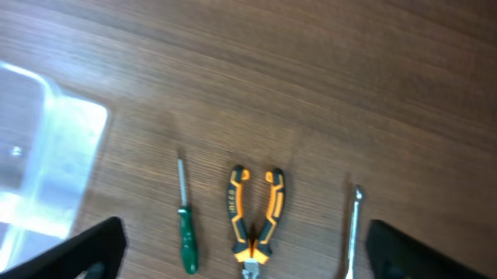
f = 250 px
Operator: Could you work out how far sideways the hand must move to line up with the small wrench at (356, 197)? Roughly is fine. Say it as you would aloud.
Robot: Twelve centimetres to the right
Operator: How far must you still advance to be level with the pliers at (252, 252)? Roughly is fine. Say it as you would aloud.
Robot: Thirteen centimetres
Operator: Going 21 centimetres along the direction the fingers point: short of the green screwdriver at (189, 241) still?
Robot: No
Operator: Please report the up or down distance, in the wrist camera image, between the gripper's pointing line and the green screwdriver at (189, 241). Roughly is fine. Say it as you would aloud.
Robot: Fourteen centimetres down
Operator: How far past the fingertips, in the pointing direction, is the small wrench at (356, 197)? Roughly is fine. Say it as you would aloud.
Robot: Sixteen centimetres
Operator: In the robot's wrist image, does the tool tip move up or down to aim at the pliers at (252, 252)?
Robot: Down
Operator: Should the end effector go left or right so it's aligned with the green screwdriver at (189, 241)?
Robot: Left
